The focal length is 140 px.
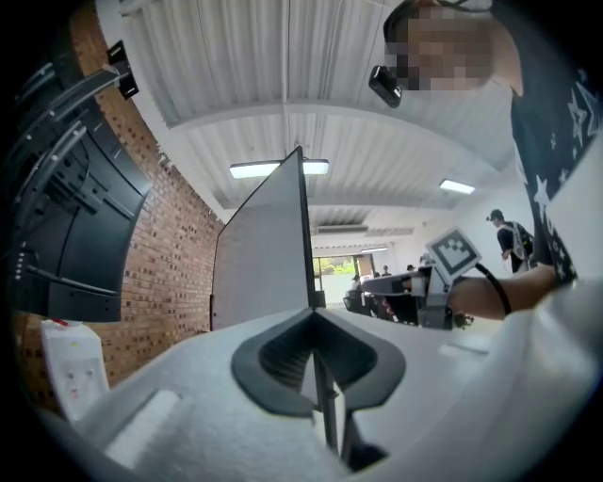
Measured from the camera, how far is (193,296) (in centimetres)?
133.2

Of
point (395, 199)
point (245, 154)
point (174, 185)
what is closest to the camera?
point (174, 185)

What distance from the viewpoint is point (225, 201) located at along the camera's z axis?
7.452ft

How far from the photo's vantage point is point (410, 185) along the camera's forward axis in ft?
7.031

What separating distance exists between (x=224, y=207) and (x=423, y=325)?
2.683m

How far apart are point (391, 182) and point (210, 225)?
2.919 meters

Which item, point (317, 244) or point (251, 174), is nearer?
point (251, 174)

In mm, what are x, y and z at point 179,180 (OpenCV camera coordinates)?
(-1317, -632, 1162)

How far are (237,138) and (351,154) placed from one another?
54.74 inches

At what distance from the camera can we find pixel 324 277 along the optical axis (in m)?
3.802

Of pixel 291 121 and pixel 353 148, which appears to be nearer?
pixel 291 121

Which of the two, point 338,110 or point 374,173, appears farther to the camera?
point 374,173

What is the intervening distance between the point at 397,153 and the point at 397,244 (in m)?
3.421

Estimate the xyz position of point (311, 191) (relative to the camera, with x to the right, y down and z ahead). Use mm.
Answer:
(128, -796, 2278)

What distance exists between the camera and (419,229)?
351.2cm

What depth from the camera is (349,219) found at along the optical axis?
324.8cm

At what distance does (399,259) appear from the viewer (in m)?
4.050

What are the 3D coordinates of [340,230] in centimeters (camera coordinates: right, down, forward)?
(83.9, -21.5, 316.4)

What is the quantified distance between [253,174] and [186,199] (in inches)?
32.59

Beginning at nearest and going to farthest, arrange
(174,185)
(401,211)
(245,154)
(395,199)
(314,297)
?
(314,297) < (174,185) < (245,154) < (395,199) < (401,211)

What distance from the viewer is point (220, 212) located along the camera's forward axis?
2063 mm

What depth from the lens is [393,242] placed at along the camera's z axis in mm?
4157

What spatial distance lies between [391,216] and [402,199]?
2.301ft
